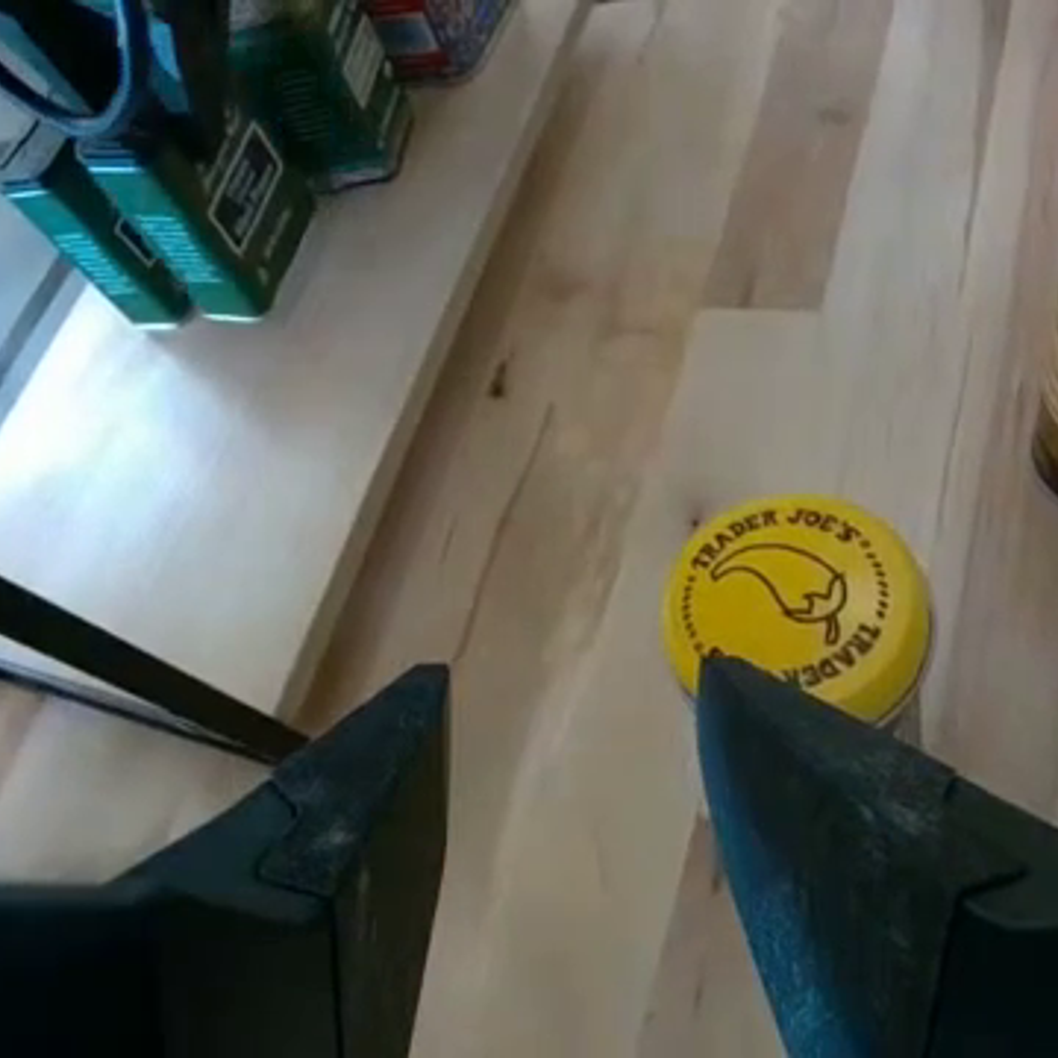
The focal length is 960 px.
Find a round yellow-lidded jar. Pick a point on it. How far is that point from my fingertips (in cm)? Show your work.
Where the fingertips would meet: pixel (564, 705), depth ≈ 11.0 cm
Round yellow-lidded jar: pixel (794, 586), depth ≈ 17.4 cm
Ahead = object depth − fingertip depth = 17.4 − 11.0 = 6.4 cm
Right of the fingertips ≈ 4.8 cm
Down from the fingertips ≈ -1.0 cm
Straight-line distance = √(ahead² + right² + down²) = √(6.4² + 4.8² + (-1.0)²) = 8.1 cm
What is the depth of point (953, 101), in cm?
36.1
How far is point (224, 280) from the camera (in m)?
0.35
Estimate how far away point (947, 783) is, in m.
0.07
